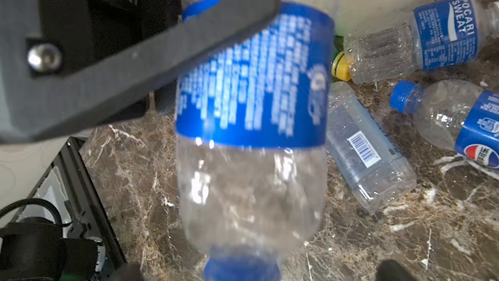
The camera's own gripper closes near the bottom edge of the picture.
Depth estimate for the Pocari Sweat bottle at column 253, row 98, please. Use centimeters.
7.9 centimeters
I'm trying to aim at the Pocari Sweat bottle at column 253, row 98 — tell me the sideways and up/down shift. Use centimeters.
Left 0.1 centimeters, up 5.7 centimeters
